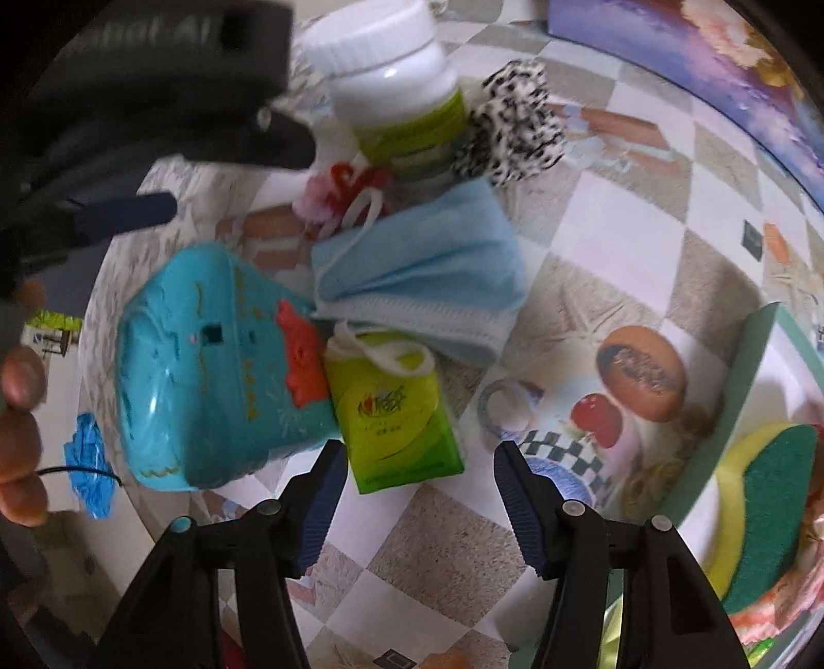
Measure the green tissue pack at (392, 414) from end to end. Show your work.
True size ≈ 6.1 cm
Opposite edges: (370, 331), (411, 483)
Size in the image = √((411 - 370)² + (483 - 331)²) = 157 px
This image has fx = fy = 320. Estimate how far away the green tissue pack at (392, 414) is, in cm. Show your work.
Depth = focal length · true size / size in the image = 320 · 6.1 / 157 = 12.4 cm
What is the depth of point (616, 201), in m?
0.127
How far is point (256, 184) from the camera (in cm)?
19.2
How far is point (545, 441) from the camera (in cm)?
12.6
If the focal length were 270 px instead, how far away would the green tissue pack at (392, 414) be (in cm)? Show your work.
Depth = focal length · true size / size in the image = 270 · 6.1 / 157 = 10.5 cm
